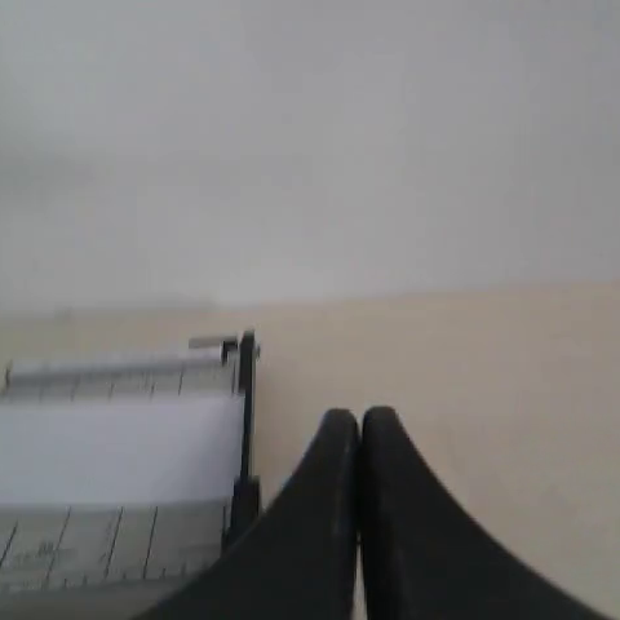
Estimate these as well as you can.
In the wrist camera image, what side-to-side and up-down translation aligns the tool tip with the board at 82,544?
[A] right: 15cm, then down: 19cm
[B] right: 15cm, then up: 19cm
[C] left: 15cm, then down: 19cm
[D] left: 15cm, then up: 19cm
C
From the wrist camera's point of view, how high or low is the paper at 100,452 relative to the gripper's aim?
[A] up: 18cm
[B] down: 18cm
B
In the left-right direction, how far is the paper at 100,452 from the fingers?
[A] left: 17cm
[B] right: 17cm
A
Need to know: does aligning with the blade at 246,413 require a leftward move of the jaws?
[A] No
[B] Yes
B
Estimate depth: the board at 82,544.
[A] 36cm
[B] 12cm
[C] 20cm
A
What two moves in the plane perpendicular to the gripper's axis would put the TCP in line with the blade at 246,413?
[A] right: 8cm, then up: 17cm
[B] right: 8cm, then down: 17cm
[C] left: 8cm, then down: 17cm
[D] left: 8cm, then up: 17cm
C
